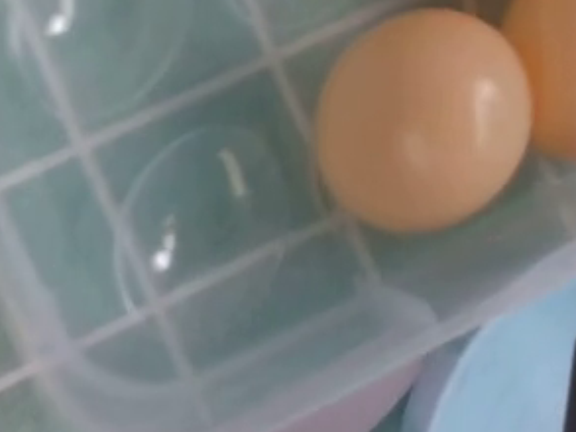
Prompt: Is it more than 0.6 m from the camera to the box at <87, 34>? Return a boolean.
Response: false

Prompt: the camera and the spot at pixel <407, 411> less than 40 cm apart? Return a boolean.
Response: true

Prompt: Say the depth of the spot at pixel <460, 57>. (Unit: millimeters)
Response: ~234 mm

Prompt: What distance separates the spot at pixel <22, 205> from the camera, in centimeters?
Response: ~25.4 cm

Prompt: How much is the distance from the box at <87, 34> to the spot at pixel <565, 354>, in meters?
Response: ~0.129 m

